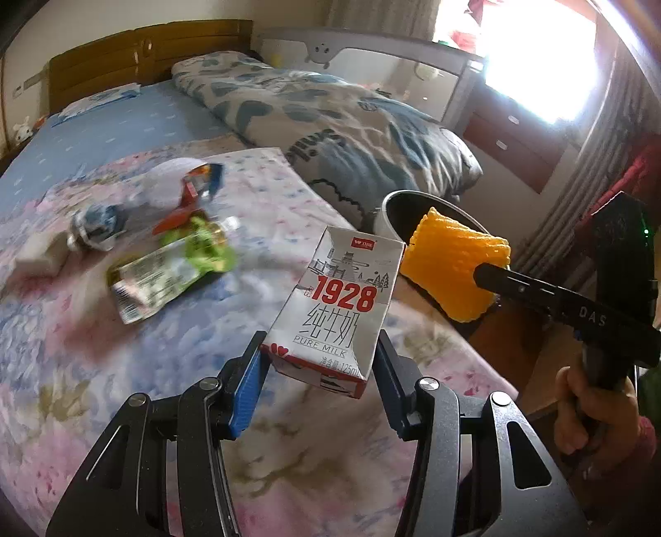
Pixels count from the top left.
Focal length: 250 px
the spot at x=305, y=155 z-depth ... 45.4cm
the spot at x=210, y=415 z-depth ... 6.5cm
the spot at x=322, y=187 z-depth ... 44.7cm
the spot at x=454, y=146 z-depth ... 55.5cm
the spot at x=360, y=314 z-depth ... 11.1cm
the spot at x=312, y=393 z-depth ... 16.0cm
